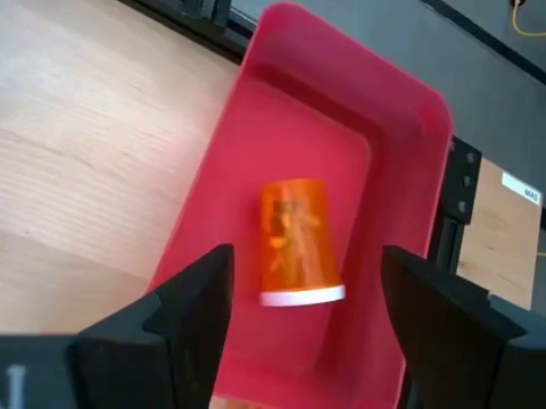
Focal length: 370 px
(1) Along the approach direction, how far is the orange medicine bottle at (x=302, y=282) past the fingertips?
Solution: 0.074 m
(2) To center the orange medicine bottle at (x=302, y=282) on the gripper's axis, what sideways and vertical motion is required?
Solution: 0.005 m right, 0.053 m down
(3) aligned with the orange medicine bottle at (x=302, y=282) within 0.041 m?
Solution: No
